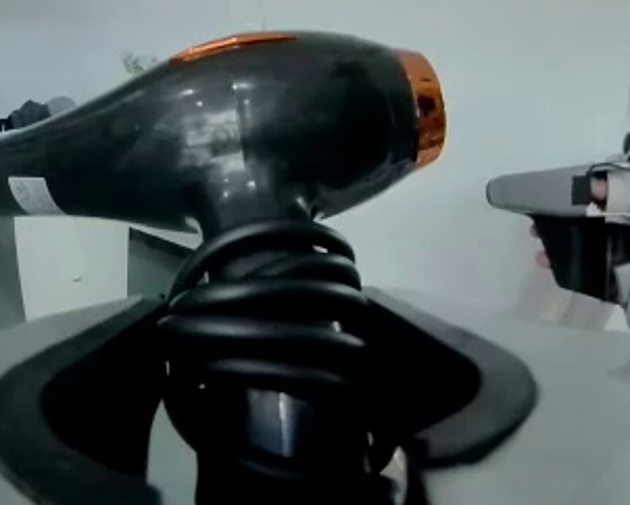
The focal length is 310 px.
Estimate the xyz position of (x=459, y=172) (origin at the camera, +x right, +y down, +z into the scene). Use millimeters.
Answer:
(683, -337, 1419)

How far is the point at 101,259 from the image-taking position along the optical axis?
2.969 feet

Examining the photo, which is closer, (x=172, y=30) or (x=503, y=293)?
(x=172, y=30)

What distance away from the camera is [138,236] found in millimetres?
1722

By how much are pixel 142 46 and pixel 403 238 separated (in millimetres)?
1695

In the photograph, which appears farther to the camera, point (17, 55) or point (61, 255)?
point (17, 55)

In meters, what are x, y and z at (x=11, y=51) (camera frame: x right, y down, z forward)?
(-2.151, -1.278, 1.260)

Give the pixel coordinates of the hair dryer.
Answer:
(226, 126)

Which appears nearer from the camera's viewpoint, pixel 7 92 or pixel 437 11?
pixel 437 11

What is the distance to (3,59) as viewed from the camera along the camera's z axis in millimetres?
1287

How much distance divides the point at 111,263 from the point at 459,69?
162.9 cm

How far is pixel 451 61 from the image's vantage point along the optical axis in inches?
47.86

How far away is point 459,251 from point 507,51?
967 mm

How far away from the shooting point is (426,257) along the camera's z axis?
160.2 centimetres

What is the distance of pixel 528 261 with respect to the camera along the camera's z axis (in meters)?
1.578

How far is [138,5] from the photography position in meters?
1.145

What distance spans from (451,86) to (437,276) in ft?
3.003

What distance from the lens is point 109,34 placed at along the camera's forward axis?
1.219 metres
